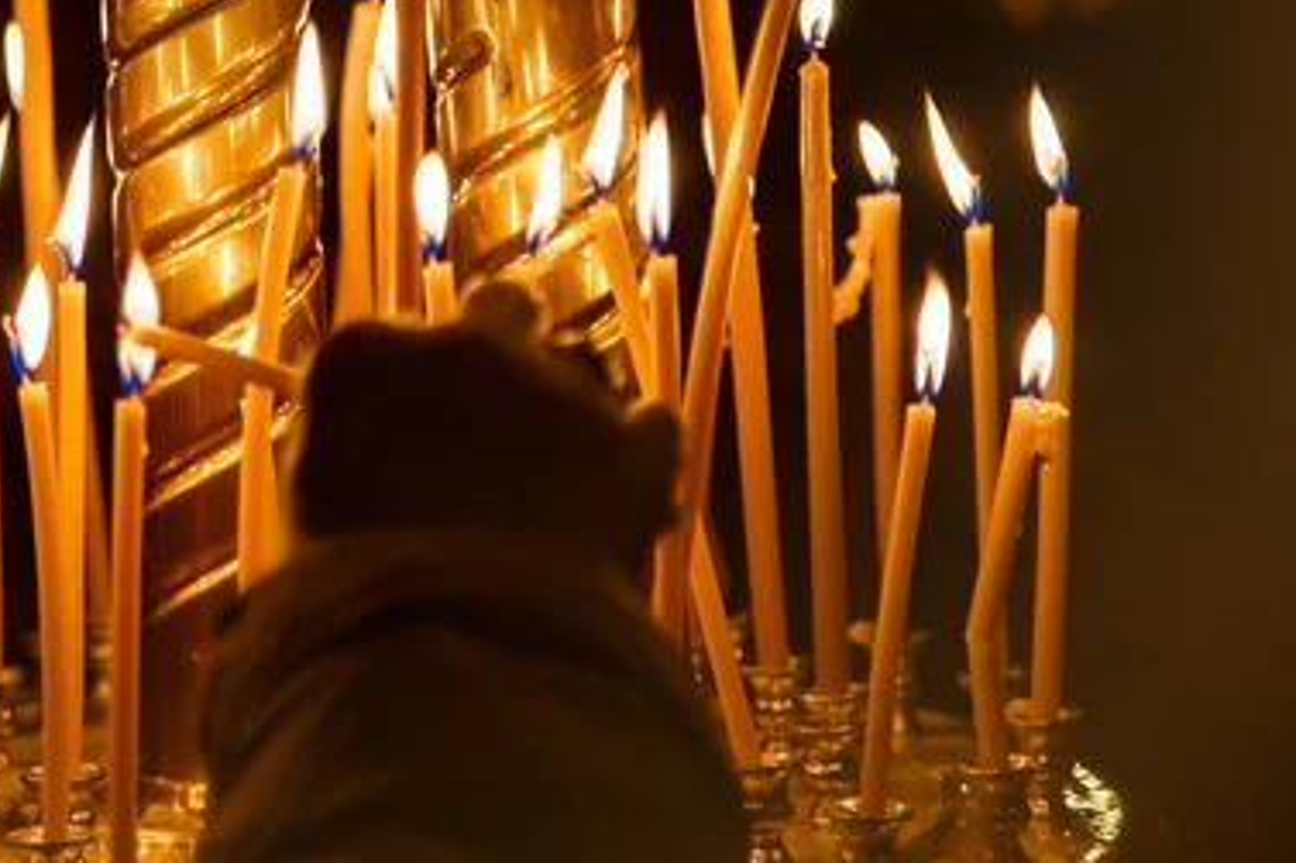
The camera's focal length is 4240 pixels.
Of the candle flame at column 77, row 211 and the spot at column 393, row 648, which has the smaller depth? Answer: The spot at column 393, row 648
Now determine: the spot at column 558, row 593 or the lit candle at column 768, row 77, which is farther from the camera? Answer: The lit candle at column 768, row 77
Find the distance between the spot at column 207, row 434 and the camera. Answer: 113.5 centimeters
How far is the lit candle at column 768, row 77 away from the candle flame at column 77, row 211? Answer: 17.4 centimeters
In this picture, how far from the camera is the spot at column 390, row 599? Answer: 86.6 centimeters
